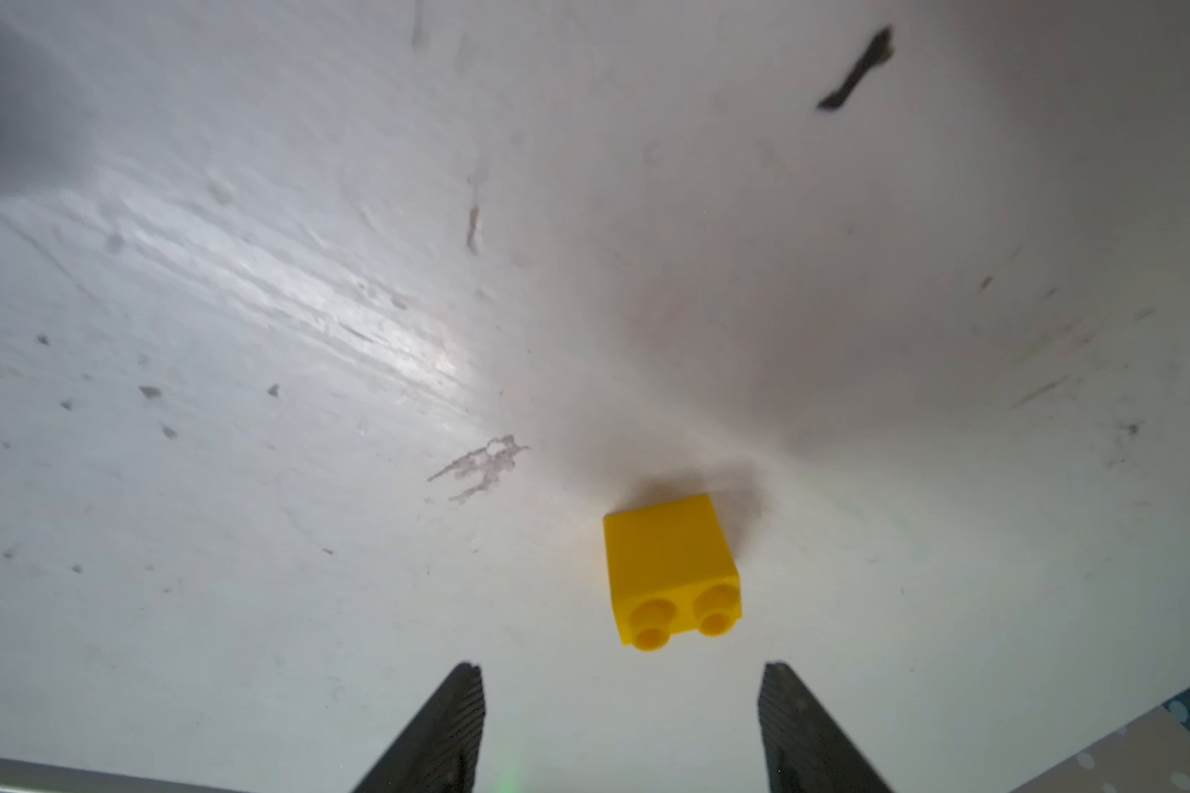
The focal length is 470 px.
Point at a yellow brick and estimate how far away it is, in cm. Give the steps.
Location: (670, 561)
Endpoints: (611, 587), (732, 560)
Size in pixels = √((732 - 611)² + (587 - 560)²) = 124 px
Actual size ≈ 3.1 cm
Distance = focal length · actual size / size in pixels = 470 · 3.1 / 124 = 11.8 cm
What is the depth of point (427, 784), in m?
0.073
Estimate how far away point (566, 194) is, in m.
0.096
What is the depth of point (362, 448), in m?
0.119
